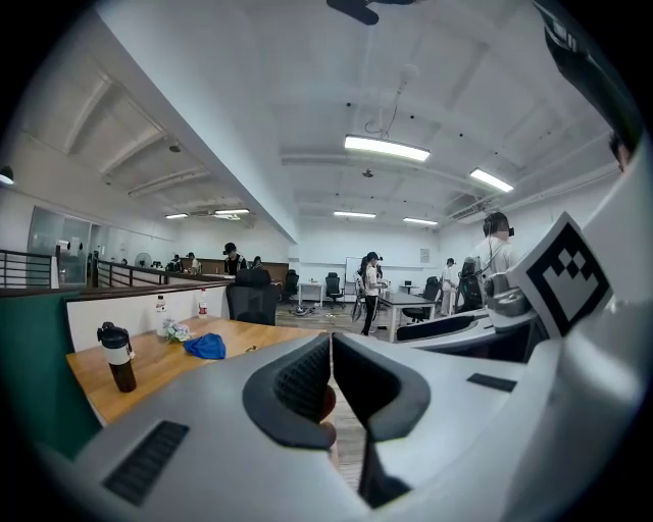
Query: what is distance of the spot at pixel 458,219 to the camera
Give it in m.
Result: 4.08 metres.
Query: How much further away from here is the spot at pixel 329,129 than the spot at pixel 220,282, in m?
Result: 0.89 metres.
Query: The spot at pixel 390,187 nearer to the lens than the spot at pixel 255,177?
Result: No.
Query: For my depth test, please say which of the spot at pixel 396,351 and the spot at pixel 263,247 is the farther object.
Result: The spot at pixel 263,247.
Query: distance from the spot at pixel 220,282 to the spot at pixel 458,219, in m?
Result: 6.23 metres.
